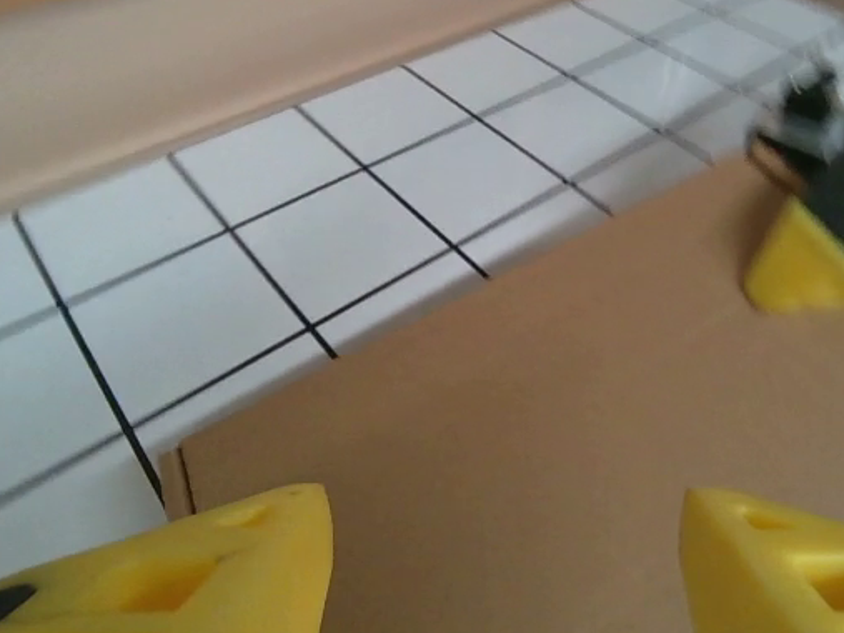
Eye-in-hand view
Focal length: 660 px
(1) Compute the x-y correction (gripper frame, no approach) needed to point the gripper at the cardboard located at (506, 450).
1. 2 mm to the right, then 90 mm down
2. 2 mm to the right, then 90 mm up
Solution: 1
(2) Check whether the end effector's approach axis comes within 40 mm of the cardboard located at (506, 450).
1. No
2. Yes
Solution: 1
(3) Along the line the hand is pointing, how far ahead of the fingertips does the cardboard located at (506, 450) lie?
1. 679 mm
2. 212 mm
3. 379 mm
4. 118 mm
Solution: 4
